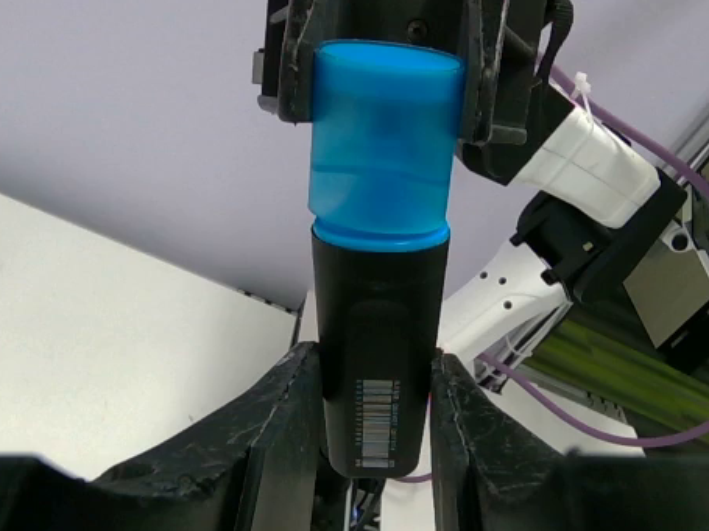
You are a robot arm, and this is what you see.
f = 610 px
pixel x=27, y=254 / the cap at pixel x=382, y=140 distance - 69 centimetres
the cap at pixel x=382, y=140 depth value - 11 centimetres
pixel x=27, y=254 observed depth - 70 centimetres
pixel x=684, y=318 depth from viewpoint - 310 centimetres
pixel x=620, y=53 depth value - 64 centimetres
